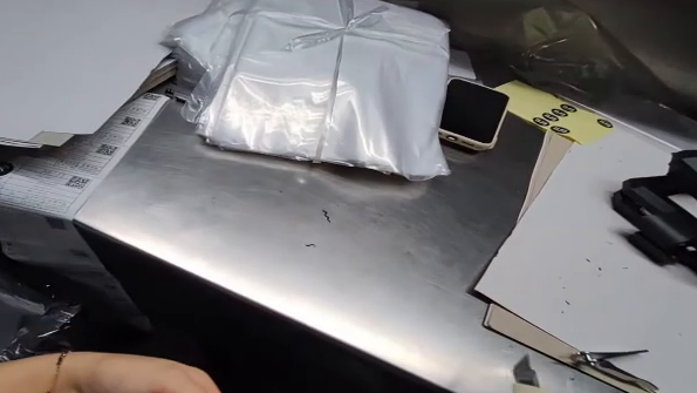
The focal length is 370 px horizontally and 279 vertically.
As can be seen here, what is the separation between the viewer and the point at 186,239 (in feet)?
0.79

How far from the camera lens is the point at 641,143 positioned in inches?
21.69

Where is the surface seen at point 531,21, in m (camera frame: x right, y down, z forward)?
(0.195, -0.268, 0.584)

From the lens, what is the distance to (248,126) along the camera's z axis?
1.080ft

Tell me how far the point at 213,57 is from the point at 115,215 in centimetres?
23.1

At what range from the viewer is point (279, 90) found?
34.9cm

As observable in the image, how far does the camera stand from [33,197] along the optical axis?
0.704 ft

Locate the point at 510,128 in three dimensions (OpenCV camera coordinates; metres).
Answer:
(0.161, -0.092, 0.505)

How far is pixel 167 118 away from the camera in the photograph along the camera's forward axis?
0.33m

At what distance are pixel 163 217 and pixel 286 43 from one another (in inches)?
9.72

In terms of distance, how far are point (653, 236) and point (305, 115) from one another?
310 mm

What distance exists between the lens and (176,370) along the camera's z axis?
154mm

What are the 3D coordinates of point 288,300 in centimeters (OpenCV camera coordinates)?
(-3.7, 8.9, 23.2)

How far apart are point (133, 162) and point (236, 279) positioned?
15.9cm

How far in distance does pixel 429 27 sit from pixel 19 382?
1.725ft

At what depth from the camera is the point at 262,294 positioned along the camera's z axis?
0.23m

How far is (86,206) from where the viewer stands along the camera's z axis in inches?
8.94

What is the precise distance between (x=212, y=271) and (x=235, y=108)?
198 mm
